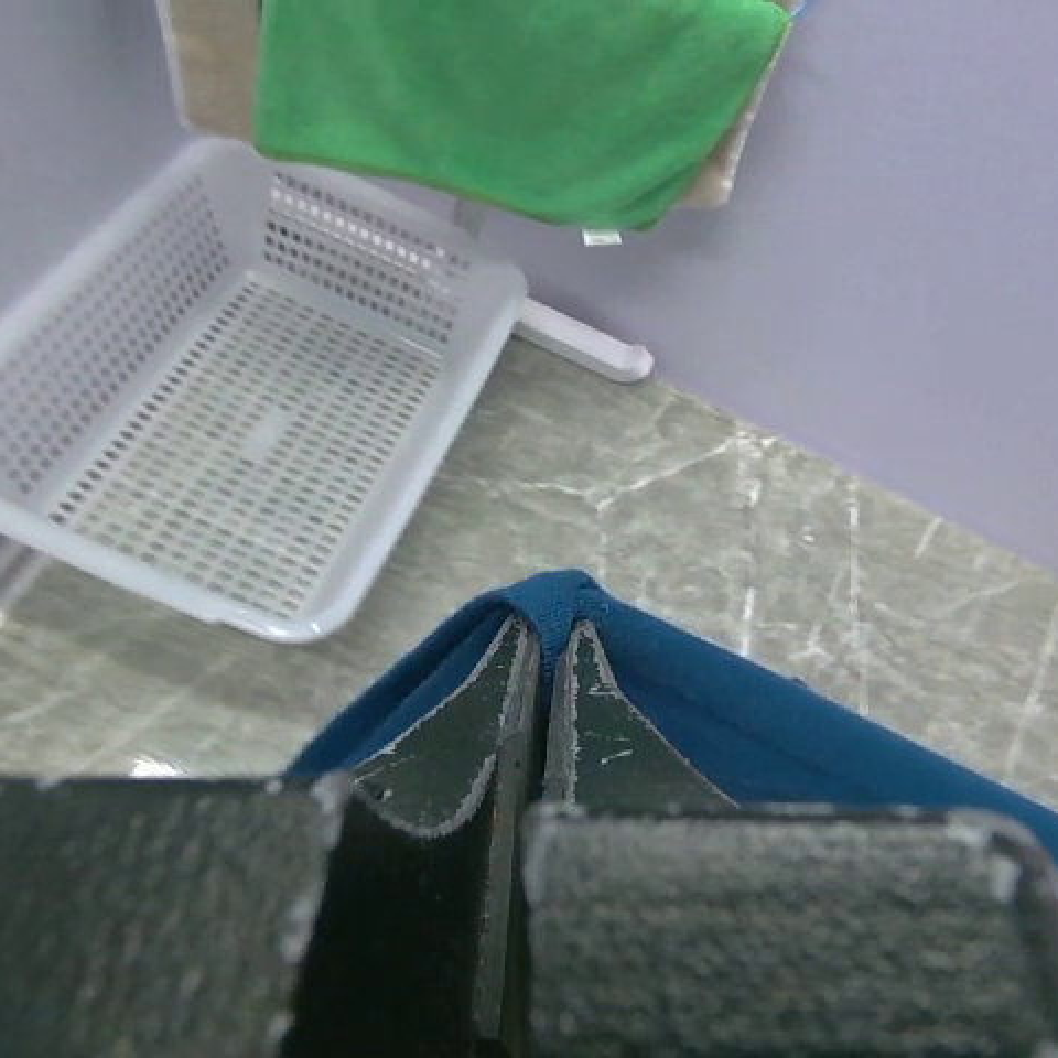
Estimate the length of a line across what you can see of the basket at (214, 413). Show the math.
Actual size ≈ 26.3 cm
Opposite edges: (46, 280), (424, 489)
Size in pixels = √((424 - 46)² + (489 - 280)²) = 432 px
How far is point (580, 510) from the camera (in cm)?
69.6
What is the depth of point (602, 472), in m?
0.721
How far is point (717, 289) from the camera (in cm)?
70.6
